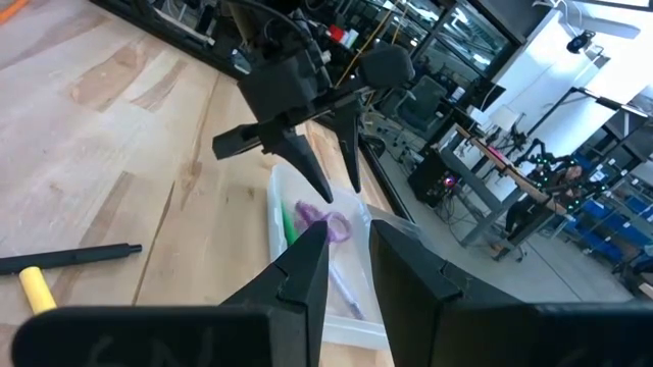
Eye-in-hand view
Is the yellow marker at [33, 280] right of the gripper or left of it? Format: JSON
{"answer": "left"}
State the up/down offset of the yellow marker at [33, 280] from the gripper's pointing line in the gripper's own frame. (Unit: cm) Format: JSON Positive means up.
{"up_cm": -6}
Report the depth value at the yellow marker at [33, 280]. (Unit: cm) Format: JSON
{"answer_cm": 19}
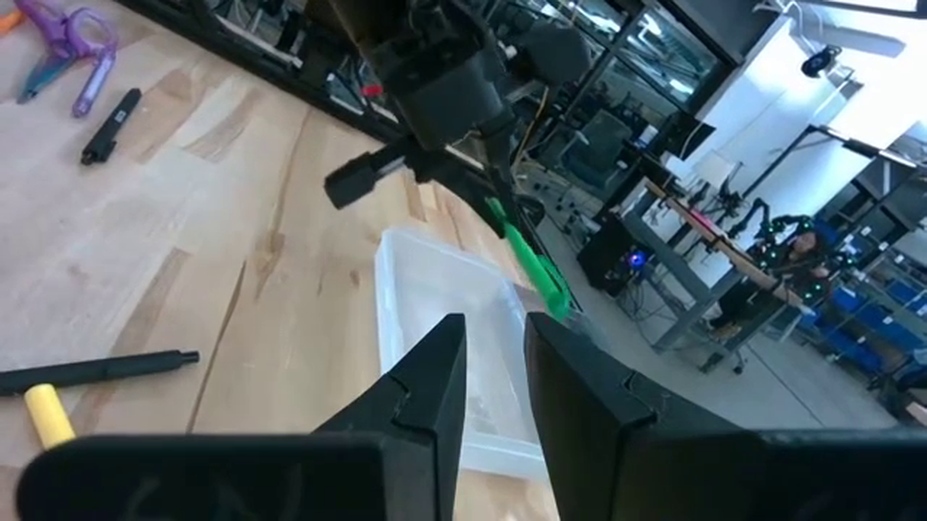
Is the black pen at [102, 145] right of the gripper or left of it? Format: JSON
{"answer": "left"}
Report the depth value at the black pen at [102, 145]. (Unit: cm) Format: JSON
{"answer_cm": 32}
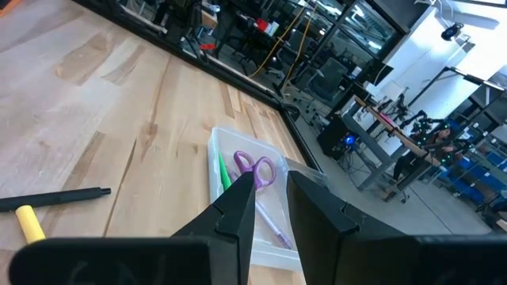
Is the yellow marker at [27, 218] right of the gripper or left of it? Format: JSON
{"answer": "left"}
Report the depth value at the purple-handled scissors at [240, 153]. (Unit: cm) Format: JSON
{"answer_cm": 42}
